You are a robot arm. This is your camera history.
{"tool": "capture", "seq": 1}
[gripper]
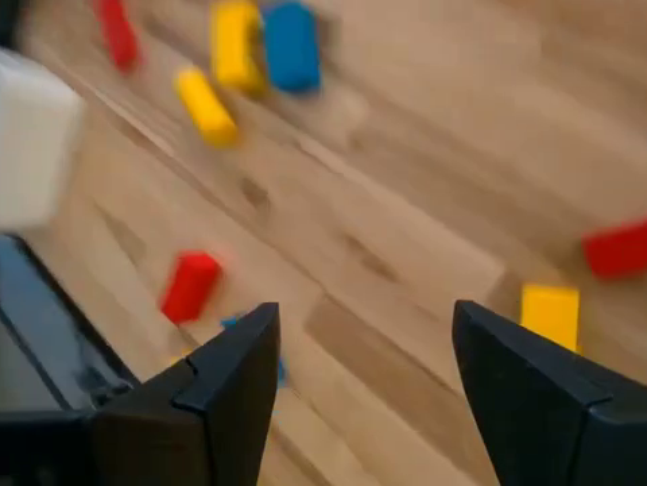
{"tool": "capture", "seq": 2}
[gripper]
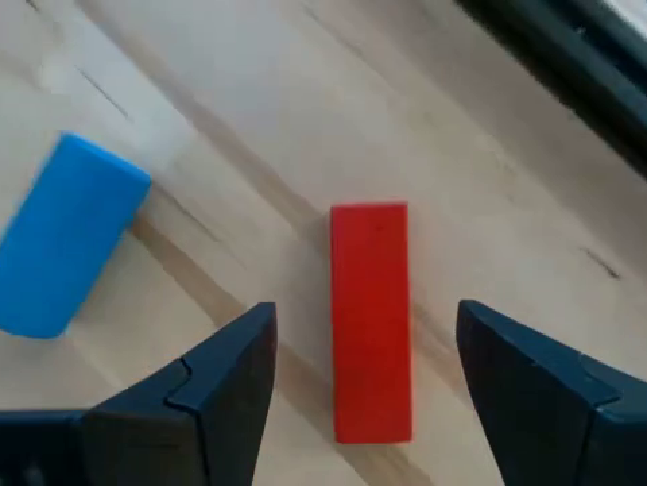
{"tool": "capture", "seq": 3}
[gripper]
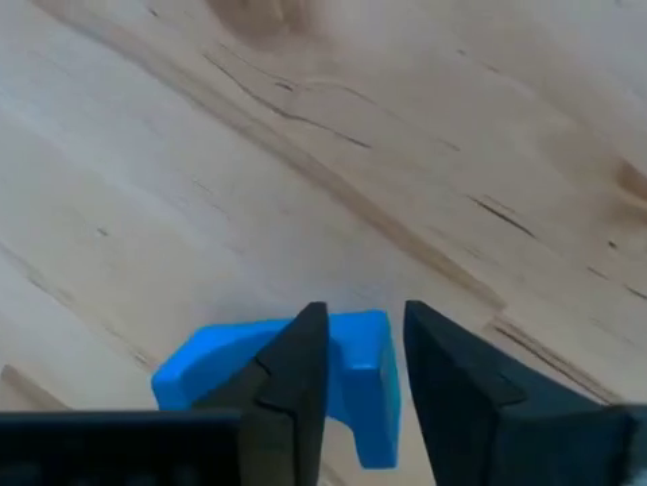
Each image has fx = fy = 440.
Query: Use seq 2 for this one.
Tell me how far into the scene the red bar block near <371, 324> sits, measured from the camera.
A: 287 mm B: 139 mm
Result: B
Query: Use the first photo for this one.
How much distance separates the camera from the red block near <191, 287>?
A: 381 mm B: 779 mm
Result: A
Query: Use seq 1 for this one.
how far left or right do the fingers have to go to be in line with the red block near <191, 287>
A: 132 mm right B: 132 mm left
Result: B
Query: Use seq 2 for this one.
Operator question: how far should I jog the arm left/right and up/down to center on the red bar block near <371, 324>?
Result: 3 mm right, then 17 mm down
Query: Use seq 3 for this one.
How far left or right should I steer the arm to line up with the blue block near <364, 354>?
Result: 2 mm left
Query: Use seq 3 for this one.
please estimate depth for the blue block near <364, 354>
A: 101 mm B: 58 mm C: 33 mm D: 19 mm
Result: A
